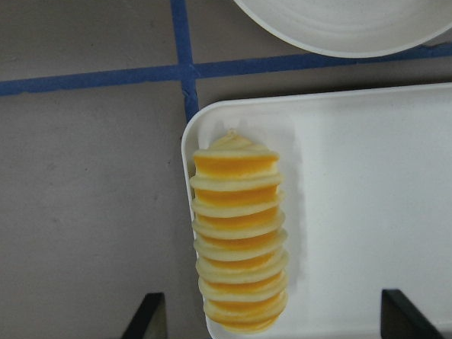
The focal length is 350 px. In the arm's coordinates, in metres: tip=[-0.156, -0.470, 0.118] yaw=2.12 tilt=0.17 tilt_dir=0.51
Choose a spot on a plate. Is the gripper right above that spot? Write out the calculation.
Plate: pixel (383, 167)
Spot straight below the gripper: (263, 224)
Error right in the image ~ 0.093 m
Error up in the image ~ 0.027 m
Image right, in the arm's axes = (cos(yaw), sin(yaw)) = (cos(2.12), sin(2.12)) = (-0.522, 0.853)
Image up, in the arm's axes = (-sin(yaw), cos(yaw)) = (-0.853, -0.522)
Move = error right * image right + error up * image up = 0.093 * (-0.522, 0.853) + 0.027 * (-0.853, -0.522) = (-0.072, 0.065) m
Goal = tip + move = (-0.156, -0.470) + (-0.072, 0.065) = (-0.228, -0.405) m
Distance to move = sqrt((-0.072)**2 + 0.065**2) = 0.097 m
Lined up (within 0.02 m)? 0.097 >= 0.02, so no
